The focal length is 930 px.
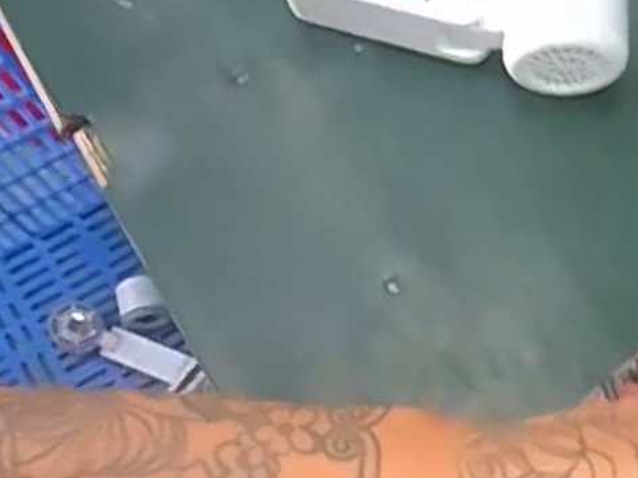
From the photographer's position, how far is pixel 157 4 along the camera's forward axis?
1.677ft

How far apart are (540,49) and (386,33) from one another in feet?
0.257

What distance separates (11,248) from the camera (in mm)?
1273

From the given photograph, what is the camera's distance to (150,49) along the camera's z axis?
506mm

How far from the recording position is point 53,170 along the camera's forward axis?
120.5 cm

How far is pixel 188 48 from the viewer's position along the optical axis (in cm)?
49.9

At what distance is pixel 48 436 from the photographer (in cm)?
33.3

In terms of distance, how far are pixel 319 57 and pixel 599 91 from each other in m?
0.141

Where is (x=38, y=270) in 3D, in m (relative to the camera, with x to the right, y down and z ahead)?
(-0.361, 0.046, 1.314)

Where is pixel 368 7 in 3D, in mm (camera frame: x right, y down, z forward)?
(25, -107, 449)

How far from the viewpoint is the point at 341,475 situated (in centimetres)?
31.1

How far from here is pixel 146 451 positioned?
0.326m

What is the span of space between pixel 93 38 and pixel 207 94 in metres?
0.080

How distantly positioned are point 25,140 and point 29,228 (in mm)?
164

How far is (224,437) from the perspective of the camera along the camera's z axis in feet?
1.068

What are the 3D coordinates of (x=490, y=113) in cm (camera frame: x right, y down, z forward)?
(8.5, -6.2, 46.4)

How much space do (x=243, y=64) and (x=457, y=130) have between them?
112 millimetres

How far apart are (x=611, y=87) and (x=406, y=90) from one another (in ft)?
0.333
